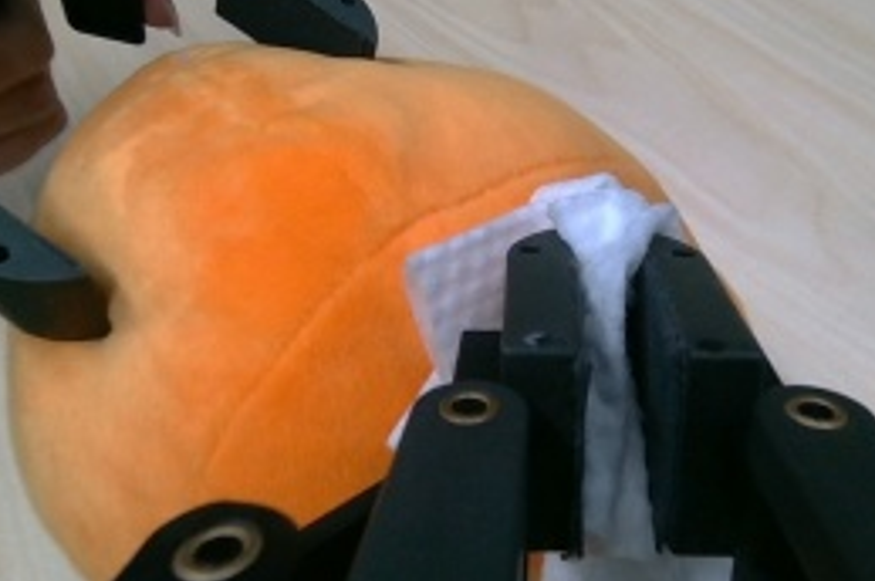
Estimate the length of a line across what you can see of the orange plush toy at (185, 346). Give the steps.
Physical size ≈ 10.1 cm
Edges: (35, 496), (463, 69)
Apparent size = √((463 − 35)² + (496 − 69)²) = 605 px
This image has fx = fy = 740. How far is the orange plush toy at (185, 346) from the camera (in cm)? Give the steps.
Distance = focal length × physical size ÷ apparent size = 740 × 10.1 ÷ 605 = 12.4 cm
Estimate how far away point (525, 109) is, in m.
0.12
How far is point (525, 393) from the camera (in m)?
0.07
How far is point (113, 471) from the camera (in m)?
0.11
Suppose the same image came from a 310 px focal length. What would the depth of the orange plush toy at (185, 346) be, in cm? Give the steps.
Distance = focal length × physical size ÷ apparent size = 310 × 10.1 ÷ 605 = 5.2 cm
